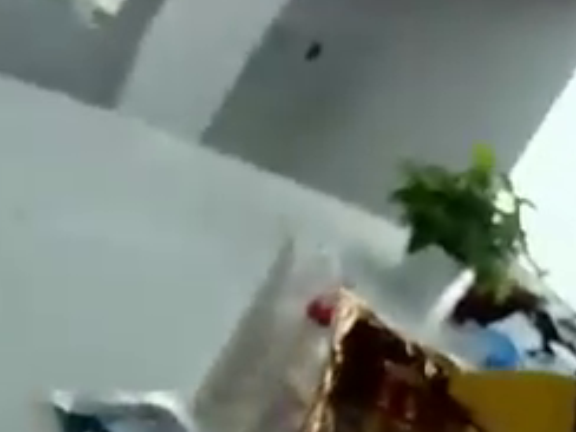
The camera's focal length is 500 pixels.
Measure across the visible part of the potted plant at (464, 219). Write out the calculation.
True span ≈ 36.5 cm
Edges: (422, 162), (514, 288)
Span in pixels = √((514 − 422)² + (288 − 162)²) = 156 px
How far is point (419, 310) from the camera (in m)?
1.051
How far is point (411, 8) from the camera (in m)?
2.837
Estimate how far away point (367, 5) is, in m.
3.029
